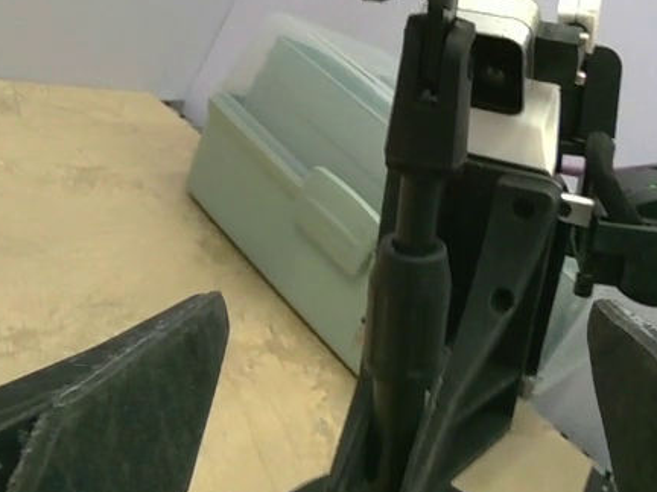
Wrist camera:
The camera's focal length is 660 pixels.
extra camera distance the point at [353, 469] compared to the point at [463, 79] (cm) = 5.6
est. distance the point at [70, 85] to the point at [463, 79] (cm) = 72.8
sensor-to-point at [70, 85] distance (cm) = 79.5
